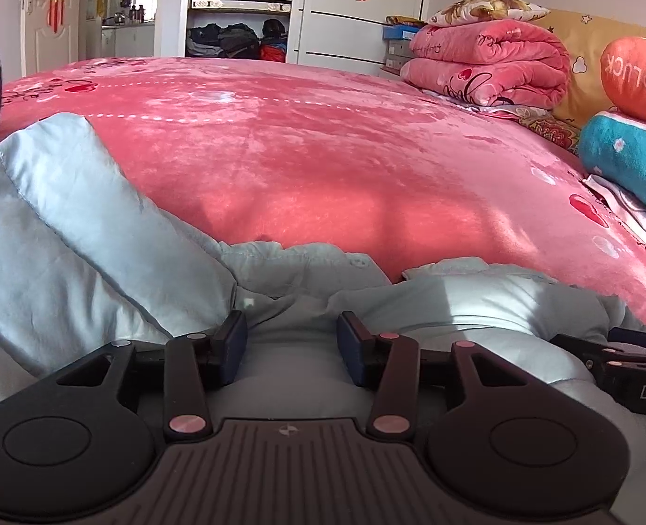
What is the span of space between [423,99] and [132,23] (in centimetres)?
302.2

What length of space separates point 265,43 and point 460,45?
1.616 m

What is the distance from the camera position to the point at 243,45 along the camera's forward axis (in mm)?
1943

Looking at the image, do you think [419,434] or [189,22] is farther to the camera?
[189,22]

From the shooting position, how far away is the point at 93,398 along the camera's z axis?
5.9cm

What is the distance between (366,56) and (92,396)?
2.422 metres

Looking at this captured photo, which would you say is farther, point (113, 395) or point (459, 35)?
point (459, 35)

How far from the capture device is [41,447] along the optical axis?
0.136ft

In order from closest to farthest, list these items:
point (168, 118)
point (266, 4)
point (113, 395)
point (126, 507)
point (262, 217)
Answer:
1. point (126, 507)
2. point (113, 395)
3. point (262, 217)
4. point (168, 118)
5. point (266, 4)

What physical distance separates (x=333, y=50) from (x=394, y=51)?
0.398m

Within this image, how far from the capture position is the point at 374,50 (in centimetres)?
199.6

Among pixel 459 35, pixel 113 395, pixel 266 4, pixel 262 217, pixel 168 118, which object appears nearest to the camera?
pixel 113 395

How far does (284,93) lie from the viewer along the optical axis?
574mm

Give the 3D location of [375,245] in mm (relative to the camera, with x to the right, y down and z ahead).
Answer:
(34, -11, 222)

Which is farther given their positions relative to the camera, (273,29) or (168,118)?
(273,29)

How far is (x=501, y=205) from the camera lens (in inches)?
12.90

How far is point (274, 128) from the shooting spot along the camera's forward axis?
38.2cm

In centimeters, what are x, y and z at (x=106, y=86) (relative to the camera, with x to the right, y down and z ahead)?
(-41.1, -33.4, 51.1)

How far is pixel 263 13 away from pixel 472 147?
2.088 meters

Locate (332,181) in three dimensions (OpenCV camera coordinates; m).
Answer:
(0.008, -0.069, 0.291)

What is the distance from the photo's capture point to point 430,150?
42.9 centimetres

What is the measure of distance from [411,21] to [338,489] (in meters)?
2.302

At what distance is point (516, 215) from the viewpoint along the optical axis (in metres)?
0.317
